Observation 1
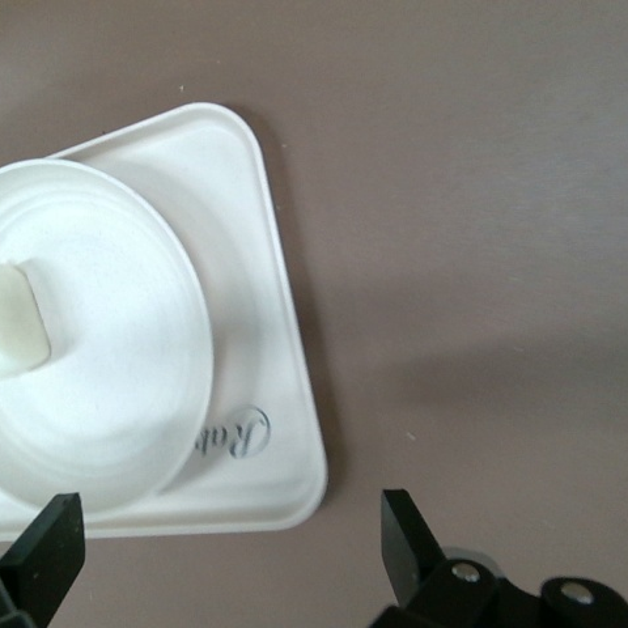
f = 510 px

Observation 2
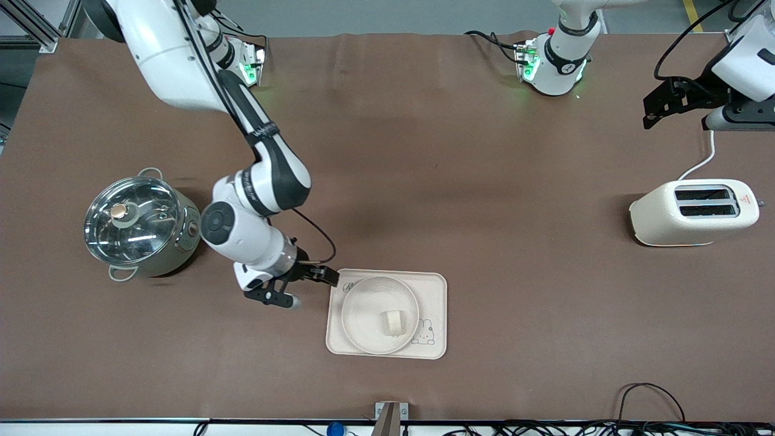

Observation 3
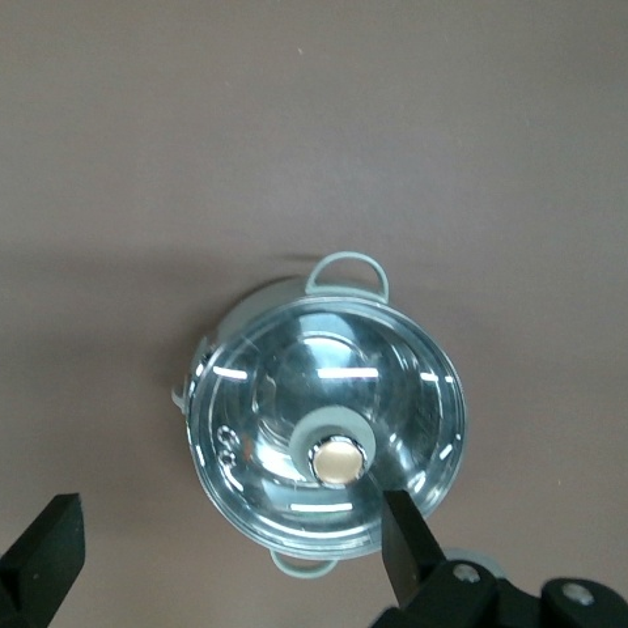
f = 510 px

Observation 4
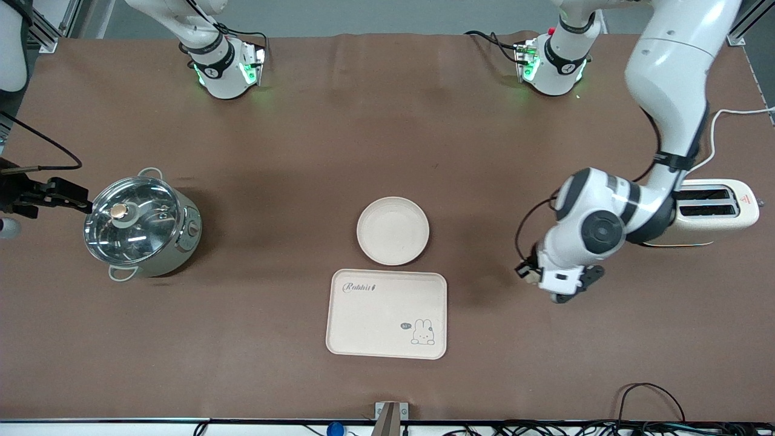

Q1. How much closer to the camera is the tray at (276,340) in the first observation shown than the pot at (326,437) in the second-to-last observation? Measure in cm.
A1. 13.2 centimeters.

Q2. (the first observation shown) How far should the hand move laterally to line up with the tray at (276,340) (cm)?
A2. Right by 1.7 centimeters.

